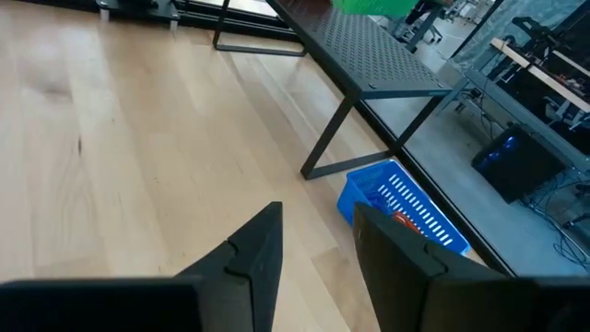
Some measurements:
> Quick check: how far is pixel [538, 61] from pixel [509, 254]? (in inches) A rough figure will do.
about 68 in
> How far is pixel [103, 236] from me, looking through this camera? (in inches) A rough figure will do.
about 10 in
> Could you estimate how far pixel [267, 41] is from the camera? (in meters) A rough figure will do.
about 0.66 m
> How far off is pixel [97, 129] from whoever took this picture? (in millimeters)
about 336 mm
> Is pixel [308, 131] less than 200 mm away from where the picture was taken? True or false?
false
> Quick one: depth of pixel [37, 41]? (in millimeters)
about 387 mm
